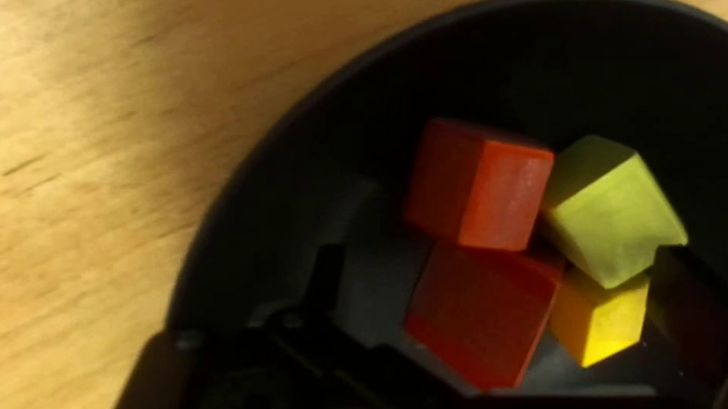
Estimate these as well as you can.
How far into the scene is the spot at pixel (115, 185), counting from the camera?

Looks like 167 mm.

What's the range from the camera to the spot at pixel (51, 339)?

The spot at pixel (51, 339) sits about 177 mm away.

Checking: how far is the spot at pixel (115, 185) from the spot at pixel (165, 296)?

They're about 37 mm apart.

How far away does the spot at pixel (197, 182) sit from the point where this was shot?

It's roughly 170 mm from the lens.

